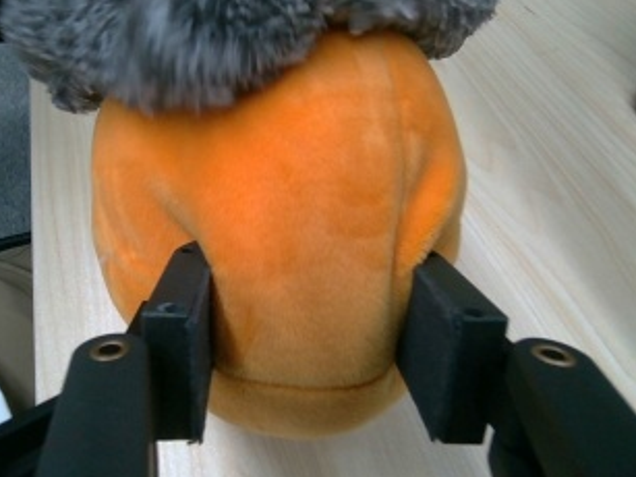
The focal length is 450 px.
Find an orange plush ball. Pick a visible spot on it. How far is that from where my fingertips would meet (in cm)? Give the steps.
Where the fingertips would meet: pixel (294, 266), depth ≈ 11.2 cm
Orange plush ball: pixel (286, 222), depth ≈ 7.8 cm
Forward = object depth − fingertip depth = 7.8 − 11.2 = -3.4 cm
Right of the fingertips ≈ -0.4 cm
Down from the fingertips ≈ -1.0 cm
Total distance = √(forward² + right² + down²) = √((-3.4)² + (-0.4)² + (-1.0)²) = 3.6 cm
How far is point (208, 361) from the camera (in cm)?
8.4
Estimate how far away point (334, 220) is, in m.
0.078
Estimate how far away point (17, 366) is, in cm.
26.7
